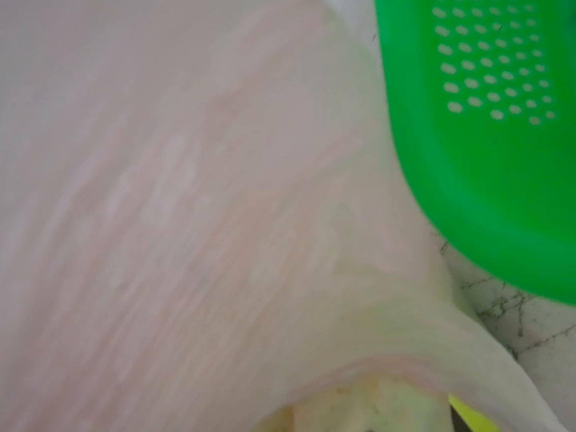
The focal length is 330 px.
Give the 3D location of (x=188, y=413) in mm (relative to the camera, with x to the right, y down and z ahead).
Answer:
(-34, 65, 117)

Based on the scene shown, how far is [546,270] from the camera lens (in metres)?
0.081

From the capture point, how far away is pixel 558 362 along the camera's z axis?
150 mm

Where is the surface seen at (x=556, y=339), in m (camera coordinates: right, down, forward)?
(0.136, 0.058, 0.151)

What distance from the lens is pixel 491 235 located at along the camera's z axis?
93 mm

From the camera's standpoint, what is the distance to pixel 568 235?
0.079 m

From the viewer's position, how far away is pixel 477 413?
4.49 inches

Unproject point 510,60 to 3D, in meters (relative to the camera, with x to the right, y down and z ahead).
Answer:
(0.096, -0.062, 0.137)

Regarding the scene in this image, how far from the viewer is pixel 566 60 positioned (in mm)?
144

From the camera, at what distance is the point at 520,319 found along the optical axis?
0.166 m

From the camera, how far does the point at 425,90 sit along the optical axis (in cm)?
11.8

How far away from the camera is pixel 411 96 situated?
120 millimetres
